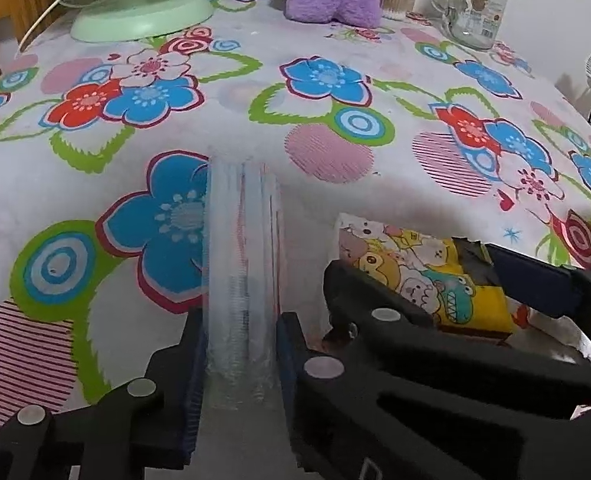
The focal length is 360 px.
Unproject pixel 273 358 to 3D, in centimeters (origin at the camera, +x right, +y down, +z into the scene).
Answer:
(-0.6, 3.6, 10.7)

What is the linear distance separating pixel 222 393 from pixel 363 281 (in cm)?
5.6

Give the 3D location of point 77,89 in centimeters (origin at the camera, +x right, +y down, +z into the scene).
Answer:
(-17.1, -12.2, 23.5)

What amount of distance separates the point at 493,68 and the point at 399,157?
0.297m

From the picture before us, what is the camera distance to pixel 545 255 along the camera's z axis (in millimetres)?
188

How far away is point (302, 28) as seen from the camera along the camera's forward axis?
0.354 m

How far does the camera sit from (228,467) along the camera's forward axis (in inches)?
4.16

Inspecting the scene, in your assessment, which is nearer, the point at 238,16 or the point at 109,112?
the point at 109,112

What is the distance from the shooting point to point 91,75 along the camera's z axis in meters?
0.249

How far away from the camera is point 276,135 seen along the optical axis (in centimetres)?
21.7

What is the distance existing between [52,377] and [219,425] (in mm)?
68

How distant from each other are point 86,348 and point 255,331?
0.237 feet

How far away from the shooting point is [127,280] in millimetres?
143

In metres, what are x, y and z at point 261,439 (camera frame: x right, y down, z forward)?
(-0.010, 0.070, 0.113)

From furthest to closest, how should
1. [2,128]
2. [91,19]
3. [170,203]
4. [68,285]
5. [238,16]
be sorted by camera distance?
1. [238,16]
2. [91,19]
3. [2,128]
4. [170,203]
5. [68,285]

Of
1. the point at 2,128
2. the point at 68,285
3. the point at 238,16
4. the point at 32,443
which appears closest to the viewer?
the point at 32,443

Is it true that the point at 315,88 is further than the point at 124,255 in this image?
Yes

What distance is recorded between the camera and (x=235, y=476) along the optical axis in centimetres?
10.4

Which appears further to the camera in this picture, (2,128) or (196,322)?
(2,128)

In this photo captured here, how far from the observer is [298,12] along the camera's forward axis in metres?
0.356

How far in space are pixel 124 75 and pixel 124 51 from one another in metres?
0.057

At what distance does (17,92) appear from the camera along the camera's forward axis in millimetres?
230

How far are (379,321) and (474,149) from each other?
215 mm
